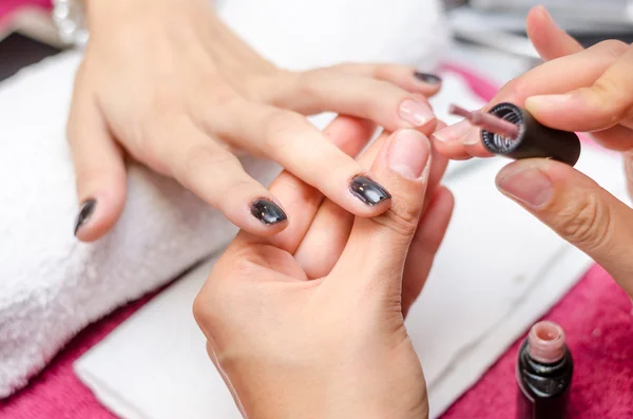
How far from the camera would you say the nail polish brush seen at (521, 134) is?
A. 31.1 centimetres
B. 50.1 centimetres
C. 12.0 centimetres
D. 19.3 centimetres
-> A. 31.1 centimetres
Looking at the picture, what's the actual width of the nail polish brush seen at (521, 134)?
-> 1.6 centimetres
